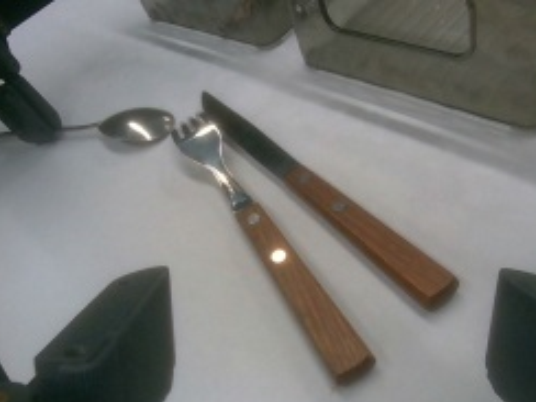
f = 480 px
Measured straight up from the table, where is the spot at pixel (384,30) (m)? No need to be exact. 0.04 m
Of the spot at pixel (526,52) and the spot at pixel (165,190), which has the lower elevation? the spot at pixel (165,190)
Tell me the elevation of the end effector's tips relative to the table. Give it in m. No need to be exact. 0.07 m
